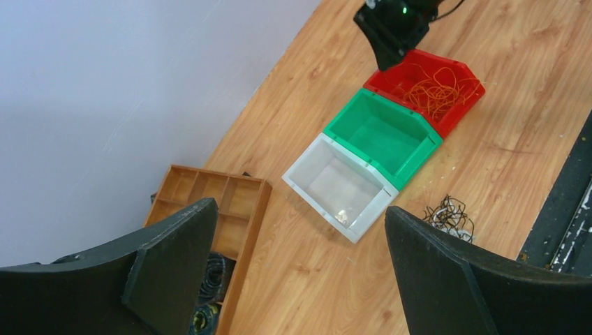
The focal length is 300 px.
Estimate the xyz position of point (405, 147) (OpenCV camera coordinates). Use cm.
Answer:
(20.3, -4.5, 58.6)

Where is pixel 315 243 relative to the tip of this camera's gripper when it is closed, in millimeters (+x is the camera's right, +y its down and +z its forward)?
(27, 122, 436)

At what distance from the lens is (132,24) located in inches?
22.95

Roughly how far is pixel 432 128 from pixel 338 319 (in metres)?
0.36

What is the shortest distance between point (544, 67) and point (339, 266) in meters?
0.52

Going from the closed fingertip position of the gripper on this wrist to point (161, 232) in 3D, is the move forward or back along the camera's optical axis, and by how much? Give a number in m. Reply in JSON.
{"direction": "back", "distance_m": 0.050}

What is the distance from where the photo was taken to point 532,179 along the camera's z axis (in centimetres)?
47.1

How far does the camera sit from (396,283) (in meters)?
0.49

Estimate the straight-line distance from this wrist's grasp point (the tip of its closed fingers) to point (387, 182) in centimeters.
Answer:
39.7

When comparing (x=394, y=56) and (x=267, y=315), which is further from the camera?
(x=267, y=315)

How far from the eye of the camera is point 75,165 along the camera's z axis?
60.3 cm

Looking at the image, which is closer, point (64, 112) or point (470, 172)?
point (470, 172)

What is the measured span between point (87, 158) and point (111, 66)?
19.4cm

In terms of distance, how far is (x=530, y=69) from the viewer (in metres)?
0.55

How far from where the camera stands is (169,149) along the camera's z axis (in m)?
0.74

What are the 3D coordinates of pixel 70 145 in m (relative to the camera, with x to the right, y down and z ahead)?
(-0.452, -0.049, 0.584)

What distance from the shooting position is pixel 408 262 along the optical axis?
115mm

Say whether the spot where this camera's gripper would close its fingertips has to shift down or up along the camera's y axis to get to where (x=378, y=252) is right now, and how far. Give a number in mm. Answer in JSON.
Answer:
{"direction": "down", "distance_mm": 125}

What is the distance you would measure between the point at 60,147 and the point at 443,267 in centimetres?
70.4

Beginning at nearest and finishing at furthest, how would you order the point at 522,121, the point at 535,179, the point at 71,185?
the point at 535,179 → the point at 522,121 → the point at 71,185

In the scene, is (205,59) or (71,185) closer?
(71,185)

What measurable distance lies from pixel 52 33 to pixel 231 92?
1.248ft

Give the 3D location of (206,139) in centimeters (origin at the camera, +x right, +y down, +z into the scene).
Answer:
(-25.3, -8.4, 80.3)

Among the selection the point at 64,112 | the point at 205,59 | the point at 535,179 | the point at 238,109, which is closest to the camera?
the point at 535,179

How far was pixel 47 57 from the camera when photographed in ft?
1.68

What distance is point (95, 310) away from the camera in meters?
0.06

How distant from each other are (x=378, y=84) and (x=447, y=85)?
128 millimetres
